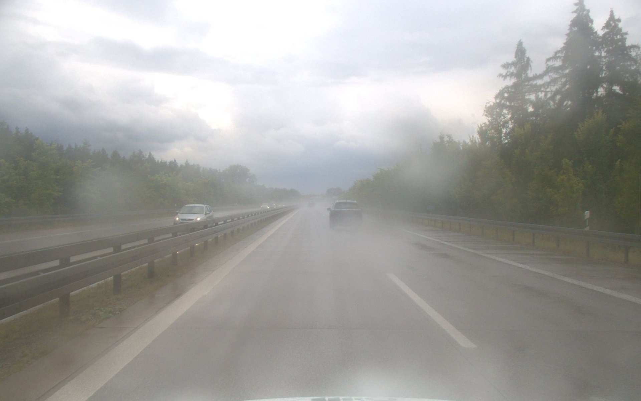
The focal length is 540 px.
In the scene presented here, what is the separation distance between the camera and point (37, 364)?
202 inches

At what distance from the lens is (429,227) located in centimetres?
4167

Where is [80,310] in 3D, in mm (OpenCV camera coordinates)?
(-3540, 1558, 7789)

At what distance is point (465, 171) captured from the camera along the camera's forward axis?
135ft

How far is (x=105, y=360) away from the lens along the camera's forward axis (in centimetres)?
517

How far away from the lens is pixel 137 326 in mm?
6415

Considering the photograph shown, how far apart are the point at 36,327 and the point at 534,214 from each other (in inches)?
1003

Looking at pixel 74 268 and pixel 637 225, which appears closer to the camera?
pixel 74 268

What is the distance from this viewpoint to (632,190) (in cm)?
1998

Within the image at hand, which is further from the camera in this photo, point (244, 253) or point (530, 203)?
point (530, 203)

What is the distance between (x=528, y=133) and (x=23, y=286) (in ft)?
93.5

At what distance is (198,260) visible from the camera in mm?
14202

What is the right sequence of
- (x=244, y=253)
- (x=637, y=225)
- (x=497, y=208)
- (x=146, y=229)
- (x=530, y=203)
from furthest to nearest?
(x=497, y=208) → (x=530, y=203) → (x=637, y=225) → (x=244, y=253) → (x=146, y=229)

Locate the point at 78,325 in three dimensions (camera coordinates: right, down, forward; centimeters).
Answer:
(-307, 152, 668)

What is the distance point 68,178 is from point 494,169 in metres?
31.6

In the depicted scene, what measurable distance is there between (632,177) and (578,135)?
12.1 feet

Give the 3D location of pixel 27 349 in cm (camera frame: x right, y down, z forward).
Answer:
(-305, 148, 551)

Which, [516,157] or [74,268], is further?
[516,157]

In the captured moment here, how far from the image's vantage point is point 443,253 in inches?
1623

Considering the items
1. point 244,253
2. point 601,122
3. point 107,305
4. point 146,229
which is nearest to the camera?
point 107,305

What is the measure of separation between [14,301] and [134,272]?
769 cm

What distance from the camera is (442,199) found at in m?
41.5

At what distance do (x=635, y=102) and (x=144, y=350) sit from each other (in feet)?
67.2
